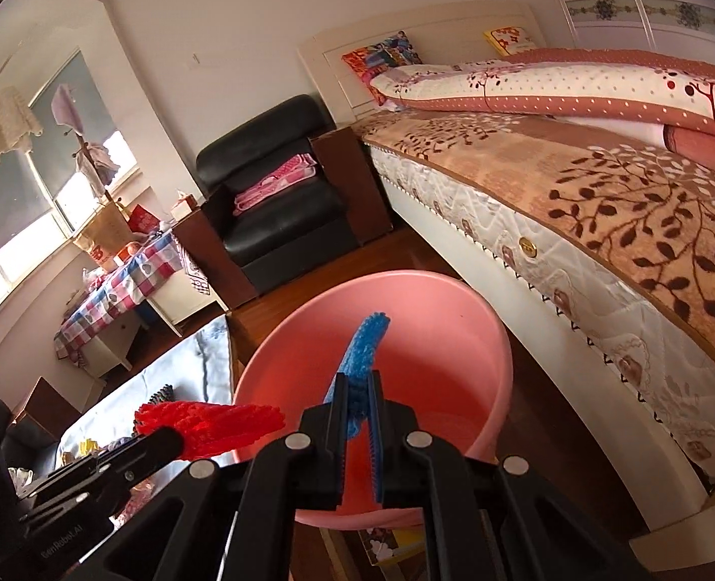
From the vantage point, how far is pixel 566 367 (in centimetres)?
45.0

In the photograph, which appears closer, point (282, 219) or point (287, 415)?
point (287, 415)

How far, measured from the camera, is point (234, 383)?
1.026ft

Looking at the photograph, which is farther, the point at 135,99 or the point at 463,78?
the point at 135,99

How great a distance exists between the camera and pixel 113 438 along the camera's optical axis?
0.325m

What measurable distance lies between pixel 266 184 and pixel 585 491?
1.701m

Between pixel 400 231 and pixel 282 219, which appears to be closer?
pixel 282 219

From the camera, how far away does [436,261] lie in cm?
115.3

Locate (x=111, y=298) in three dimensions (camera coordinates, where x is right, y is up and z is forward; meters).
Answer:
(-1.306, -0.023, 1.265)

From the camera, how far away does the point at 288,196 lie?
132.8 cm

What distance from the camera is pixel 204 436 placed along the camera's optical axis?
0.129 m

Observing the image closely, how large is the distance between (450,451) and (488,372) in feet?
0.628

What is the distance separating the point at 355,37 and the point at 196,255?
1.482m

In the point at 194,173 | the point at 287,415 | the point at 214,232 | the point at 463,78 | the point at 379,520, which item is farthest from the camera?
the point at 194,173

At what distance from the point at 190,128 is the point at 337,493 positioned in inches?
83.35

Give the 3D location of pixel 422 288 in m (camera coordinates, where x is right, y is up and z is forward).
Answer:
(0.058, 0.002, 0.272)

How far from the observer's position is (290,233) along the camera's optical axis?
4.303ft

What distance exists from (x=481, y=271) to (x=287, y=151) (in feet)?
4.311

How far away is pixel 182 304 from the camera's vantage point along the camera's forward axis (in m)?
1.473

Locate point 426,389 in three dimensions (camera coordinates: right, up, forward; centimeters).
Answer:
(8.5, -12.1, 36.0)

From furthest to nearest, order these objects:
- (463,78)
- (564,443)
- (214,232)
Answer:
(214,232)
(463,78)
(564,443)

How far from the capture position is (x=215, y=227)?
1.256 m

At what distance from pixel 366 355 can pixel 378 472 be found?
6.4cm
